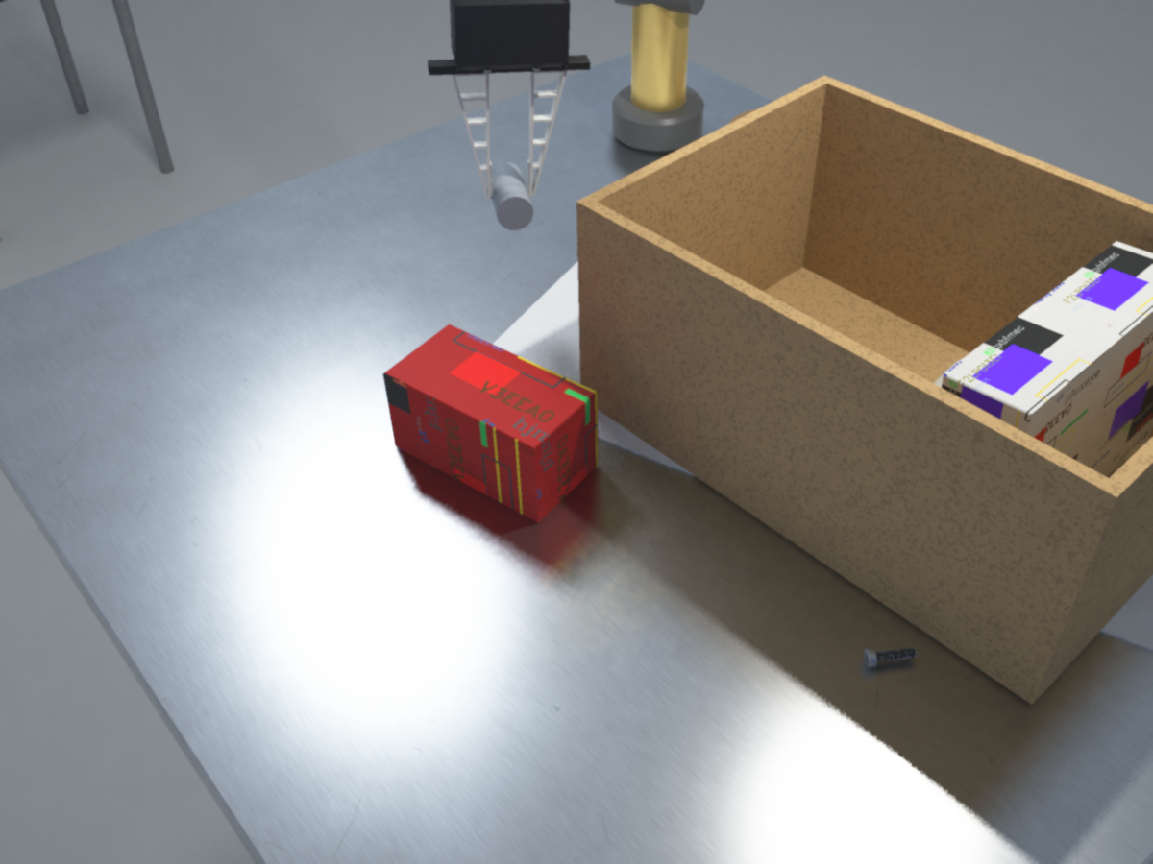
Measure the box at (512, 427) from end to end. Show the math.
Actual span ~ 15.5 cm
Edge pixels: (394, 364), (591, 470)
Span in the image = sqrt((591 - 394)**2 + (470 - 364)**2) = 224 px
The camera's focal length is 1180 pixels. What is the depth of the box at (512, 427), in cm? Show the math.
Depth = focal length * actual span / span in the image = 1180 * 15.5 / 224 = 81.7 cm
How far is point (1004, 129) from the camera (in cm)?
256.9
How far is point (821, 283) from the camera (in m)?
0.989
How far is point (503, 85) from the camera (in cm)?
276.6
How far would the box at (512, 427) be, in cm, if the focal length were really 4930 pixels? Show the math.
Depth = focal length * actual span / span in the image = 4930 * 15.5 / 224 = 341.1 cm
